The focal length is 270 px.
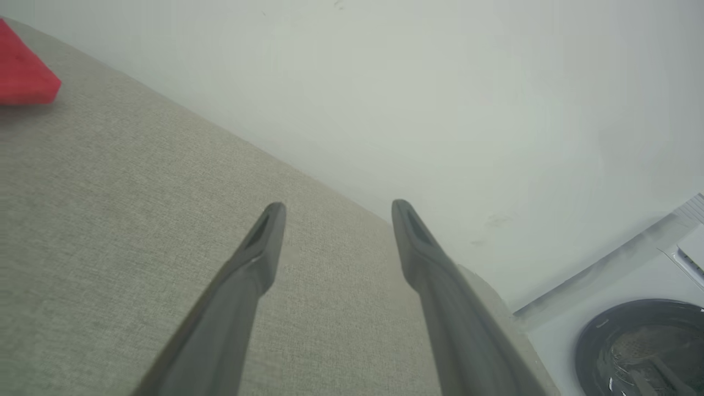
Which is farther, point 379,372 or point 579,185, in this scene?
point 579,185

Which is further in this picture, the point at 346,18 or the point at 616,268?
the point at 616,268

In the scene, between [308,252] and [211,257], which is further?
[308,252]

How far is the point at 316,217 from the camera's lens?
378mm

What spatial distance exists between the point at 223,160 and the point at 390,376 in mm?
311

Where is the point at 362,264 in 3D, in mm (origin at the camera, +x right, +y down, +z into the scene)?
(16, 101, 359)

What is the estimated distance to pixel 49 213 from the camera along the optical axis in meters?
0.175

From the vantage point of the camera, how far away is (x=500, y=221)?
0.830 metres

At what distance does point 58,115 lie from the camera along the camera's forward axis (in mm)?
236

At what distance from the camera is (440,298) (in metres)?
0.067

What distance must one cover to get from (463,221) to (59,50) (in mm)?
910

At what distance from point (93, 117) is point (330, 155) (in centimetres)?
44.1

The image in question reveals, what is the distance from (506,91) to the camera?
613 millimetres

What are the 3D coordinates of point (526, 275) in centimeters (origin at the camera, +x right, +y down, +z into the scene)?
(67.0, 32.8, 100.1)

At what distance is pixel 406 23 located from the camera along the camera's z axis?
51.8 cm

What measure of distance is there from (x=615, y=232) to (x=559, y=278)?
25.8 cm

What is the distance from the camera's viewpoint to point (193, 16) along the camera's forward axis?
474 mm
